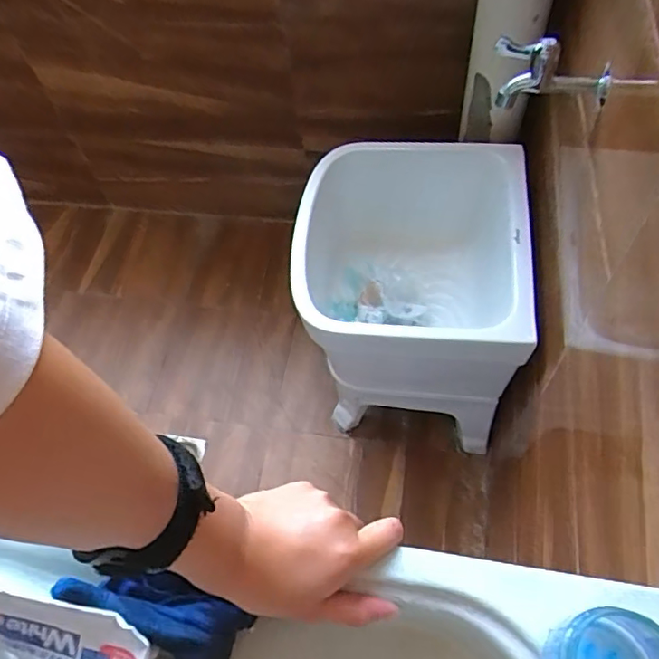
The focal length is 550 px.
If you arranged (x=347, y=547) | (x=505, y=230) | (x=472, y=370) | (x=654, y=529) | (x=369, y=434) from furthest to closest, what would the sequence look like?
(x=369, y=434), (x=505, y=230), (x=472, y=370), (x=654, y=529), (x=347, y=547)

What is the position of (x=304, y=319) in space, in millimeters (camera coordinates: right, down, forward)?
(-37, -14, 822)

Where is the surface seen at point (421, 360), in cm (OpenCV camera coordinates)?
(14.4, 4.9, 86.7)

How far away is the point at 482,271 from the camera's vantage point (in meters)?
1.087

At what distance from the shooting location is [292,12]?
1.066 metres

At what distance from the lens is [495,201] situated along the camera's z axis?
1039mm

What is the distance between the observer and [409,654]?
372 mm

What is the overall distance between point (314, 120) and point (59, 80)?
59.3 cm

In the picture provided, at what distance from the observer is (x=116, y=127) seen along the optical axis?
136.8cm

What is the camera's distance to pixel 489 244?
1077 millimetres

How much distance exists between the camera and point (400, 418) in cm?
123.1

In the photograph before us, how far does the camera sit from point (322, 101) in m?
1.242

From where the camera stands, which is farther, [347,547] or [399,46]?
[399,46]

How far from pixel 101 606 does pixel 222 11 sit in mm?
1081

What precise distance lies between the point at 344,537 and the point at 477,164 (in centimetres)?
85.6

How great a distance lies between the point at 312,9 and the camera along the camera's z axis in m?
1.056

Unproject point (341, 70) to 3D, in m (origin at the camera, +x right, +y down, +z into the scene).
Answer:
(0.026, -0.552, 1.177)

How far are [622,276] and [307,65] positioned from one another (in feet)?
2.482

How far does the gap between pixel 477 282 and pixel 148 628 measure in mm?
888

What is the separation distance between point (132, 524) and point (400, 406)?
90.3 cm

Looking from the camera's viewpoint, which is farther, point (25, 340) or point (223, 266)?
point (223, 266)

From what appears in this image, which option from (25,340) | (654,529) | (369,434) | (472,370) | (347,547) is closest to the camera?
(25,340)

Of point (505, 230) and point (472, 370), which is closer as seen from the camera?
point (472, 370)
